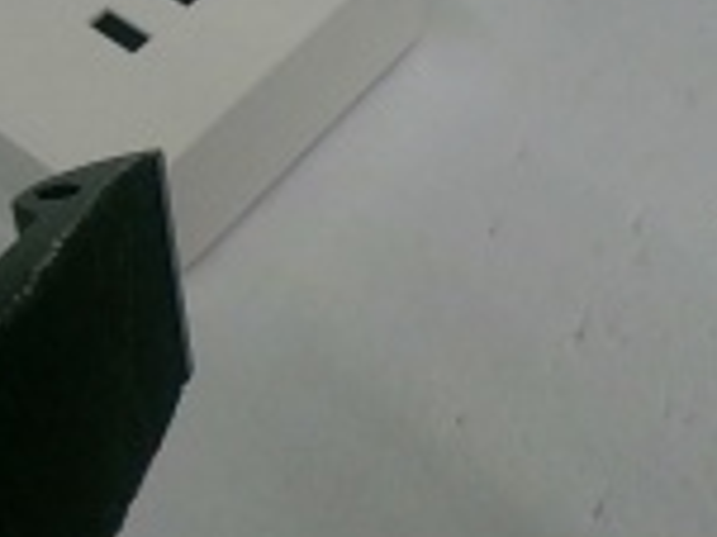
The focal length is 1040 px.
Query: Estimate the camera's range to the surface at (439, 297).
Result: 19.7 cm
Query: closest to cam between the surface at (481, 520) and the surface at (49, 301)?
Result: the surface at (49, 301)
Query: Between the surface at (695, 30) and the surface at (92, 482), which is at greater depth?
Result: the surface at (695, 30)
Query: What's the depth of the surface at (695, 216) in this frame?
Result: 20.0 cm
